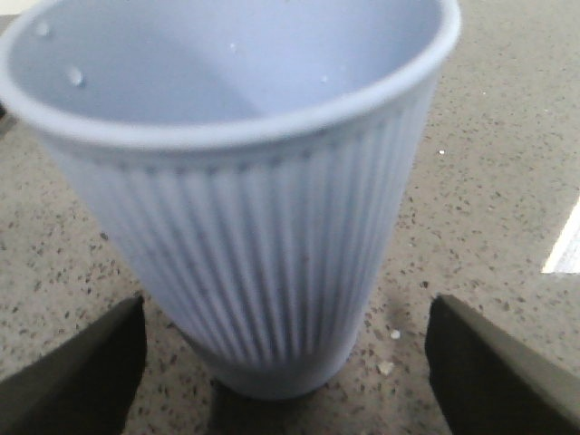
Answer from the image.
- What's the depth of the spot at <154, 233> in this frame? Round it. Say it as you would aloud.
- Three inches
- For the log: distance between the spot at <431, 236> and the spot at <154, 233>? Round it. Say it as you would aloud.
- Five inches
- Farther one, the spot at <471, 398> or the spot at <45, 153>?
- The spot at <45, 153>
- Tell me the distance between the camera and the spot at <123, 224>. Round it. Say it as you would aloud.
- Three inches
